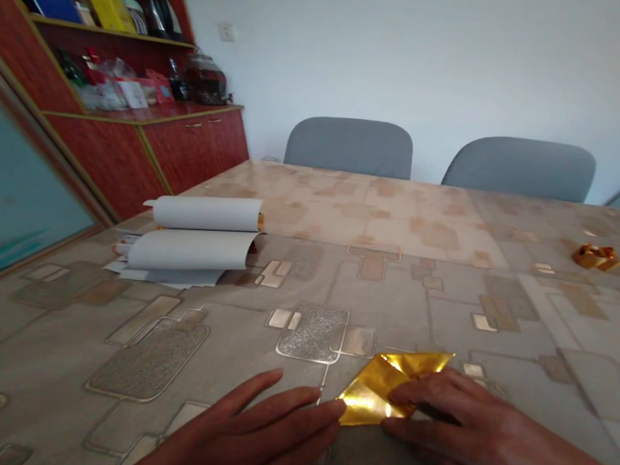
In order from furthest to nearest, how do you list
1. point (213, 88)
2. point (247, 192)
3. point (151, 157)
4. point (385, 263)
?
point (213, 88) → point (151, 157) → point (247, 192) → point (385, 263)

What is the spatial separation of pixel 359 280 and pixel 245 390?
19.3 cm

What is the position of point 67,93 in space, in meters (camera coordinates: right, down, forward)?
(-0.882, -0.686, 1.036)

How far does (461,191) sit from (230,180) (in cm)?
61.2

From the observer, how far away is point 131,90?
121.2 centimetres

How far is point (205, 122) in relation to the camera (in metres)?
1.360

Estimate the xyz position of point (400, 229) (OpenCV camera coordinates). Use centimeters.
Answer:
(17.4, -0.8, 45.6)

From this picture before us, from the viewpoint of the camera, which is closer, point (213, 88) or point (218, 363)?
point (218, 363)

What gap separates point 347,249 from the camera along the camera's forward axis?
40.6 cm

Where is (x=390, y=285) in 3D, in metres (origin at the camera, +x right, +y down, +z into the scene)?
(0.112, 0.097, 0.337)

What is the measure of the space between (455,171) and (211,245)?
0.702 meters

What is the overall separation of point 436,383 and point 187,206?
0.347 m

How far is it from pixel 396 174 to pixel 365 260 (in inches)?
20.44

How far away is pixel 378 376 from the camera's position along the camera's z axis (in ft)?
0.781

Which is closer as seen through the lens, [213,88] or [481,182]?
[481,182]

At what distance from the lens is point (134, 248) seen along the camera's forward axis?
30.9 cm

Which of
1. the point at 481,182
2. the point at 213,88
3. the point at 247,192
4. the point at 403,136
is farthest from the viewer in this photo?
the point at 213,88

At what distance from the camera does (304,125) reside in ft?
2.538

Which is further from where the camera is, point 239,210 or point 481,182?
point 481,182

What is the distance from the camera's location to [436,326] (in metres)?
0.279

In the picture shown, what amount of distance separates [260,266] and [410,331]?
0.738ft

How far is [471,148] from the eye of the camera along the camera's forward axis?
0.634 m

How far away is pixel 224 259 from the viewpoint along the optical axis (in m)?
0.296
